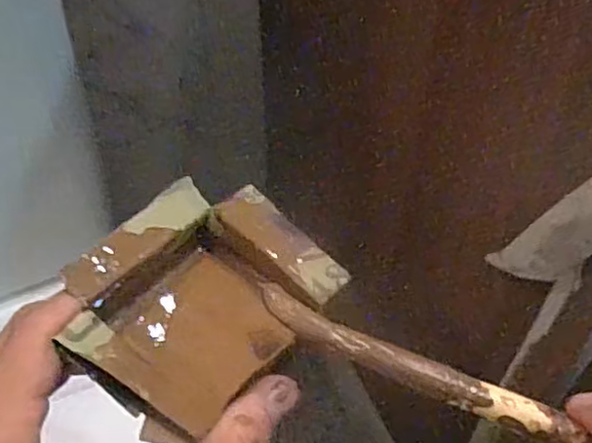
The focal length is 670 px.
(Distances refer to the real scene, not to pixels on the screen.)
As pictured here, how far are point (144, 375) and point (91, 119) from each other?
44.8 cm

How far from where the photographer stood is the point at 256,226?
9.95 inches

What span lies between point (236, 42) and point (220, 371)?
1.610 feet

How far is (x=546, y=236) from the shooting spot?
0.28 meters

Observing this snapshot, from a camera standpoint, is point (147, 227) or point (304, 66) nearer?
point (147, 227)

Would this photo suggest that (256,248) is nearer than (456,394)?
No

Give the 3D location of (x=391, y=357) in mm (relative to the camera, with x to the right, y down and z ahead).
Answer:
(31, 44, 217)

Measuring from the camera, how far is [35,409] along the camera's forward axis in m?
0.20

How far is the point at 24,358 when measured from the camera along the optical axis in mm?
206

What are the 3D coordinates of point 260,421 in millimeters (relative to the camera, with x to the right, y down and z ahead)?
(-11, 64, 215)

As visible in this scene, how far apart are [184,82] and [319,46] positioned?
0.443 ft

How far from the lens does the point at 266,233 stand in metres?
0.25

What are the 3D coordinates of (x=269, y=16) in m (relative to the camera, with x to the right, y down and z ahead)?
(-0.025, -0.194, 0.638)

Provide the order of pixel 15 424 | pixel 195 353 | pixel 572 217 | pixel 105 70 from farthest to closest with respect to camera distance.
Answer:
pixel 105 70
pixel 572 217
pixel 195 353
pixel 15 424

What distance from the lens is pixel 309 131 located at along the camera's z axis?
662mm

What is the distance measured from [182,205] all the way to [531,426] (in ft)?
0.47

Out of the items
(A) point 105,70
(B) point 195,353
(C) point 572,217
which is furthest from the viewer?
(A) point 105,70

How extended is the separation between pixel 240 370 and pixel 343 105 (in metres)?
0.45

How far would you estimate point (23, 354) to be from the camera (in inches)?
8.13

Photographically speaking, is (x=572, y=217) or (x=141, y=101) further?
(x=141, y=101)

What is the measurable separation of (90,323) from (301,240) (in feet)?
0.27

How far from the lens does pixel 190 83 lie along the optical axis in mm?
658

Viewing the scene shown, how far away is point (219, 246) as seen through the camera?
0.860ft
